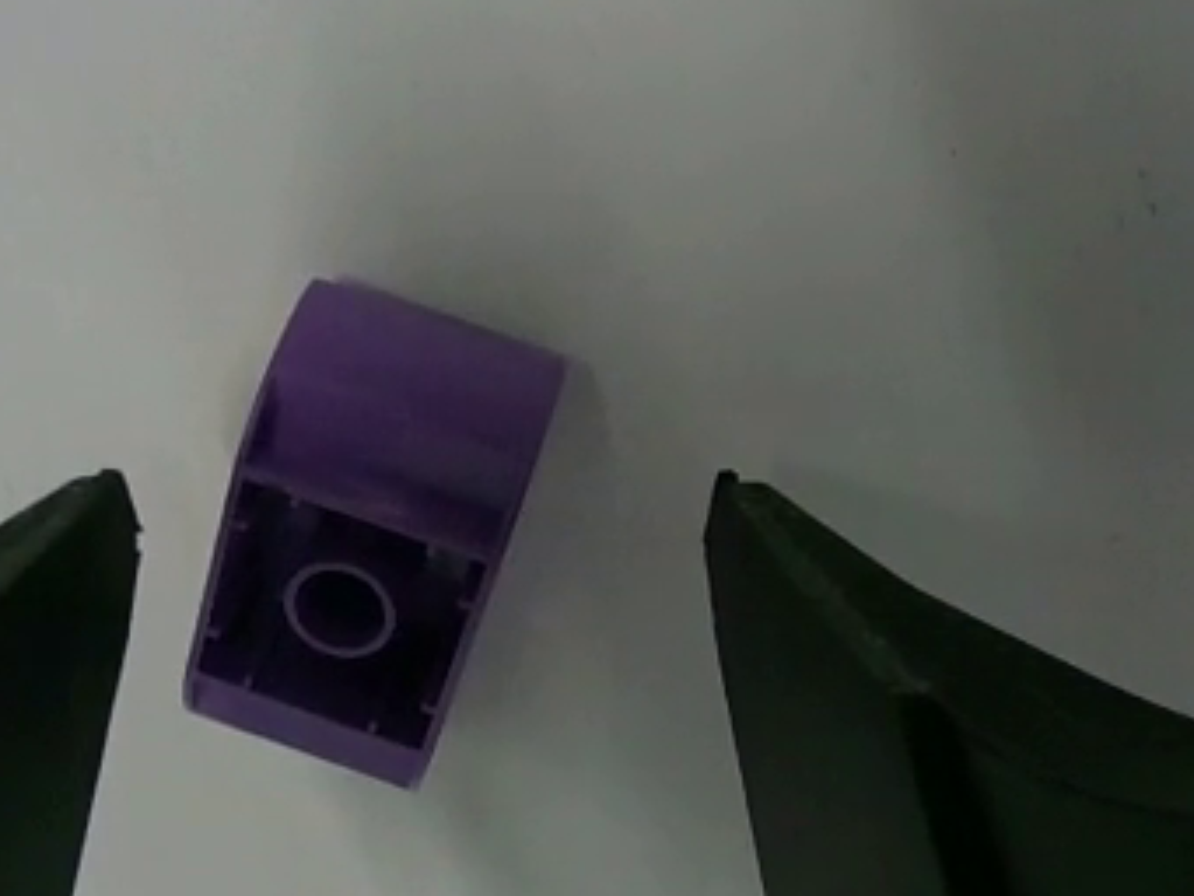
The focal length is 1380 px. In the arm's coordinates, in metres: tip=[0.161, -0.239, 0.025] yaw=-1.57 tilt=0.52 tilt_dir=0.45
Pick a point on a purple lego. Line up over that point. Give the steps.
Purple lego: pixel (400, 421)
Where the gripper would land: (416, 515)
Offset right in the image ≈ -0.003 m
Offset up in the image ≈ 0.008 m
Image right, in the arm's axes = (cos(yaw), sin(yaw)) = (cos(-1.57), sin(-1.57)) = (0.001, -1.000)
Image up, in the arm's axes = (-sin(yaw), cos(yaw)) = (1.000, 0.001)
Move = offset right × image right + offset up × image up = -0.003 × (0.001, -1.000) + 0.008 × (1.000, 0.001) = (0.008, 0.003) m
Target = tip + move = (0.161, -0.239) + (0.008, 0.003) = (0.169, -0.236) m
Length of the move = √(0.008² + 0.003²) = 0.009 m
Lined up before the move (within 0.02 m)? 0.009 < 0.02, so yes
